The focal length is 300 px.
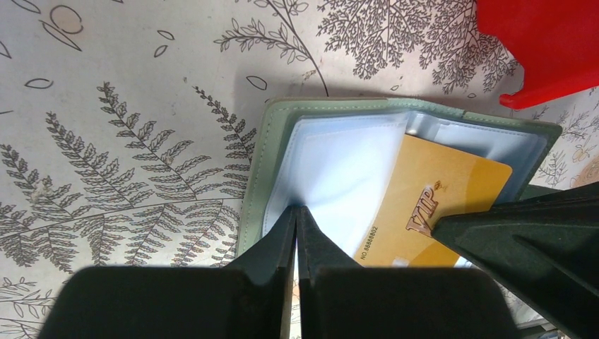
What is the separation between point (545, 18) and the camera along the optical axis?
105 mm

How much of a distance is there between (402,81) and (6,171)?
0.154m

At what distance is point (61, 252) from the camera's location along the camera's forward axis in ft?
0.403

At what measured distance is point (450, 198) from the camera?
15.4 centimetres

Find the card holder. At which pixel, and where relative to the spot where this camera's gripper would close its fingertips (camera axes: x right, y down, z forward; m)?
[332,169], offset (0.017, -0.020, -0.007)

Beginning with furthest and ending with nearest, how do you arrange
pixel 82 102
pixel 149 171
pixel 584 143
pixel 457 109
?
1. pixel 584 143
2. pixel 457 109
3. pixel 149 171
4. pixel 82 102

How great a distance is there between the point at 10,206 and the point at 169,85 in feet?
0.235

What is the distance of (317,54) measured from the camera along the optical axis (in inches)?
4.59

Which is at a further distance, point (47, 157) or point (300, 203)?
point (300, 203)

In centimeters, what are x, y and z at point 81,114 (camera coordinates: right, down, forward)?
(-7.3, -1.9, 9.9)

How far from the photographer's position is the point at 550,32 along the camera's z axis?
4.13 inches

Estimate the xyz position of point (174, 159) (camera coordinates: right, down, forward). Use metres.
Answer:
(-0.050, -0.005, 0.119)

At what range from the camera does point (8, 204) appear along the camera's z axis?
0.106 meters

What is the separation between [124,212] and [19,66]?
6.0 centimetres

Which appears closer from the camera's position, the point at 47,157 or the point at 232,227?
the point at 47,157

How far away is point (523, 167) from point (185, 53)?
0.166 metres

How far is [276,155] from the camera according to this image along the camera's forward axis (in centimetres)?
12.8

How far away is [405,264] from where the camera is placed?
17.6 cm
